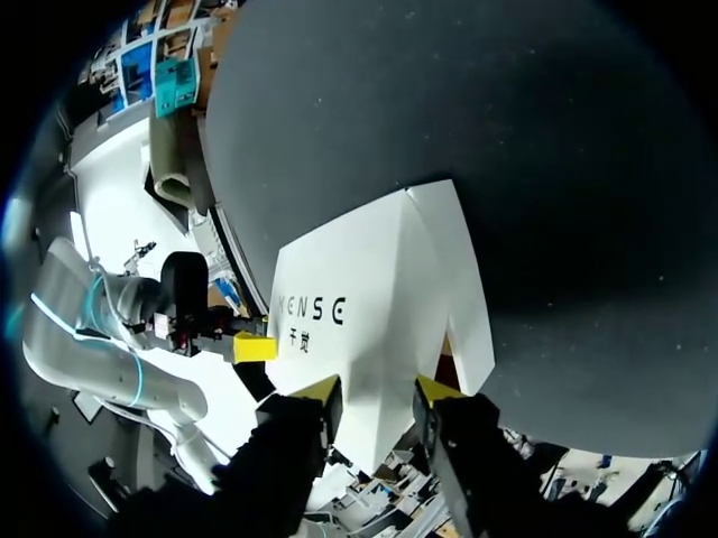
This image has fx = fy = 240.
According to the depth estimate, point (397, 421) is 11.3 centimetres from the camera.
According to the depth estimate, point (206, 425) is 231.7 centimetres from the camera.
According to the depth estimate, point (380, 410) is 10.7 centimetres from the camera.
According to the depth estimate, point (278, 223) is 32.0 centimetres from the camera.
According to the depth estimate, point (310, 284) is 17.8 centimetres from the camera.
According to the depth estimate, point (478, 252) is 13.3 centimetres from the camera.
